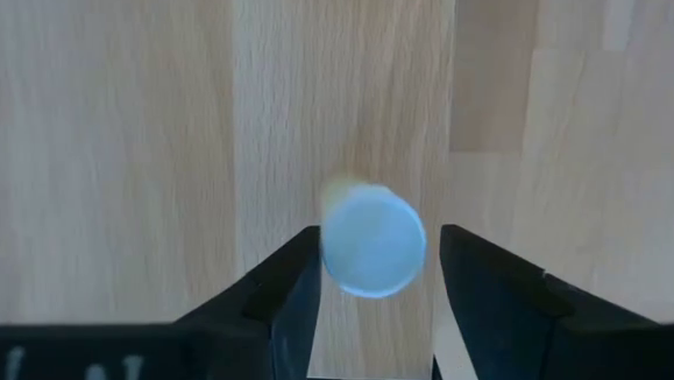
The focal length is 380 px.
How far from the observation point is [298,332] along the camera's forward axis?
0.085 meters

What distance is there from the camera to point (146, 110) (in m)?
0.155

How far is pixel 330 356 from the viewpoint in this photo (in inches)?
6.62

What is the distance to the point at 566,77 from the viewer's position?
0.189 metres

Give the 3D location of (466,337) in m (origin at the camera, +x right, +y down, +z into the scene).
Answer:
(0.031, 0.035, 0.090)

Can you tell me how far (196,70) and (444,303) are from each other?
171 millimetres

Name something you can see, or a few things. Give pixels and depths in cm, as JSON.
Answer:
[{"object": "cream bottle", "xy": [373, 240], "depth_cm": 9.5}]

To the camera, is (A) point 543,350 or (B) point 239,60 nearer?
(A) point 543,350

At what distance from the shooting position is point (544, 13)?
185 mm

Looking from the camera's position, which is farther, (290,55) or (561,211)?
(561,211)

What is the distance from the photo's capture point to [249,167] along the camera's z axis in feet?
0.516

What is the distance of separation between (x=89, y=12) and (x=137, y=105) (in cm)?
4.1

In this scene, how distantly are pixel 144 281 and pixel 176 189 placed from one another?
4.4 cm

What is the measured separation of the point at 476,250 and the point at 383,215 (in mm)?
24

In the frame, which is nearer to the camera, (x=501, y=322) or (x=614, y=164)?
(x=501, y=322)

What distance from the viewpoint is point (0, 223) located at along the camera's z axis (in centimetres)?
16.5

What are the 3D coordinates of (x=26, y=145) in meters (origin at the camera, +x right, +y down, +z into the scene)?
(-0.132, -0.019, 0.159)

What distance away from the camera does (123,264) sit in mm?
166
